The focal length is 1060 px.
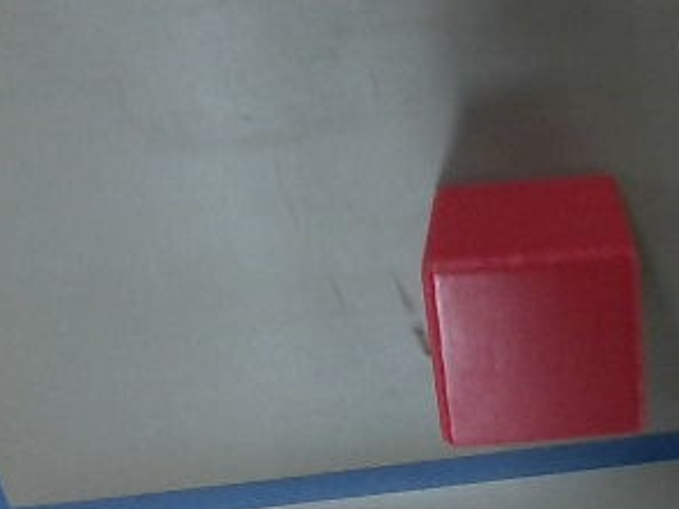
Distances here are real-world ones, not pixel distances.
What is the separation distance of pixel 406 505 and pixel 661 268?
4.30 inches

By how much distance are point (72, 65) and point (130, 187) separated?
0.116ft

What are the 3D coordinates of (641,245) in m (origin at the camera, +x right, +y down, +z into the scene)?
(0.082, -0.002, 0.285)

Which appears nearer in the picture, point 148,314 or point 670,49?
point 670,49

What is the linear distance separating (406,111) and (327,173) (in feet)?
0.091

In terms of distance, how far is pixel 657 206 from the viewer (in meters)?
0.279

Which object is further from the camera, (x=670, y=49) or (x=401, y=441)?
(x=401, y=441)

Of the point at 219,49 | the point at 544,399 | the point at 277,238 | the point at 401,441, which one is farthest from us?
the point at 401,441

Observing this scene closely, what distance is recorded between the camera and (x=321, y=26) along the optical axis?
27.2cm

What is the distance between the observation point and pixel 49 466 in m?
0.341

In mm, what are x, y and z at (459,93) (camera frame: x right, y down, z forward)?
(31, -42, 274)

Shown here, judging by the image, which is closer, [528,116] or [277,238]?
[528,116]

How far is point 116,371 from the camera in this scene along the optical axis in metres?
0.324

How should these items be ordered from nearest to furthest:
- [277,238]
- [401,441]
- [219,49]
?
[219,49]
[277,238]
[401,441]

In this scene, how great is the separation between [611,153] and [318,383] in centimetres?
10.9

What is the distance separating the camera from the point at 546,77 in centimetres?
26.9

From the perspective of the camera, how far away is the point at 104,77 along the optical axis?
0.286 m

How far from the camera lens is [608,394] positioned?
0.252 metres

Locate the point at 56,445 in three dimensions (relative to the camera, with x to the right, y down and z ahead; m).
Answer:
(-0.083, 0.056, 0.338)

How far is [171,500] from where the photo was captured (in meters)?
0.340

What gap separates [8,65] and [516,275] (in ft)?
0.471

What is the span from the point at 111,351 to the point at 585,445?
0.462 feet

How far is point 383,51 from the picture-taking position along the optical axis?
272mm
